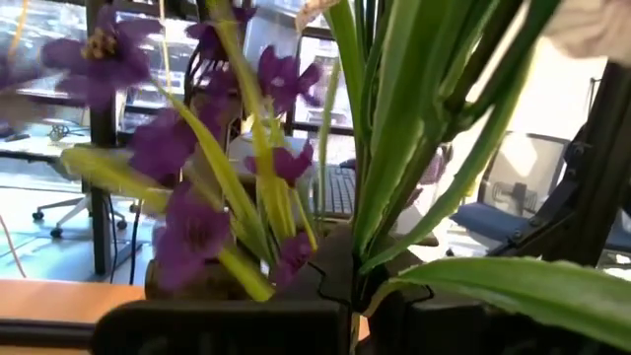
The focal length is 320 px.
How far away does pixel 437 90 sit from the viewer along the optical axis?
0.07m

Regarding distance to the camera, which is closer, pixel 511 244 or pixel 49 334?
pixel 511 244

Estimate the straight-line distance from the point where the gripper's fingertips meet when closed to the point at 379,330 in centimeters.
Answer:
3.6

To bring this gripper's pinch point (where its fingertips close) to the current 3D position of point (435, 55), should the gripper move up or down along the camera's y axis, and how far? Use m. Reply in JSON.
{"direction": "up", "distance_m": 0.046}

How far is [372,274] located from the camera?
0.08 metres

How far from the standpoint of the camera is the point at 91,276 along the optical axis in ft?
5.64

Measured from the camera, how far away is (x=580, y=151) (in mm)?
280

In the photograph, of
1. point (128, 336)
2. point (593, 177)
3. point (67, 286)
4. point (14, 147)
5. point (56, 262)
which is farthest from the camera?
point (56, 262)

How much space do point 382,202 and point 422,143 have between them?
19 millimetres

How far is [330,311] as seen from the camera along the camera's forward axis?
35 mm

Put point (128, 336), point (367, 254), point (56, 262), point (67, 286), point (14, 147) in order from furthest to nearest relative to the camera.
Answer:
1. point (56, 262)
2. point (14, 147)
3. point (67, 286)
4. point (367, 254)
5. point (128, 336)

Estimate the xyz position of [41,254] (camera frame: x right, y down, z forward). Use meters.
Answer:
(-1.605, 0.430, 1.834)

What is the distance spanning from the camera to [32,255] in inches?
71.18

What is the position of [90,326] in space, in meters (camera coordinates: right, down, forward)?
(-0.261, 0.167, 0.361)

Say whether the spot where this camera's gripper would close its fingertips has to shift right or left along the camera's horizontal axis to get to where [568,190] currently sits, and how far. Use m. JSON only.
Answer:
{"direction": "right", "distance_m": 0.216}

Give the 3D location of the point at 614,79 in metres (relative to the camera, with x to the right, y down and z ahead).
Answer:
(0.250, -0.086, 0.266)

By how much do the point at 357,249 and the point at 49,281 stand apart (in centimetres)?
54.2

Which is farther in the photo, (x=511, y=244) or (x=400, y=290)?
(x=511, y=244)

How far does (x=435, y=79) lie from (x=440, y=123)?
1.0cm

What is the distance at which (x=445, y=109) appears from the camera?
0.241ft

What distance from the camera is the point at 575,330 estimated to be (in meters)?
0.04

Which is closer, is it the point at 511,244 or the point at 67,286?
the point at 511,244

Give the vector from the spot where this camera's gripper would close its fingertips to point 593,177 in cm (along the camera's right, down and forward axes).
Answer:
(22.9, -2.2, 16.5)

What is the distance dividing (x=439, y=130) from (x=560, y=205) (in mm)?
288

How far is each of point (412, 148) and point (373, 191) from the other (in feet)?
0.05

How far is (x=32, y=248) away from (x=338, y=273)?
252.0 centimetres

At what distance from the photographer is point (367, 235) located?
92mm
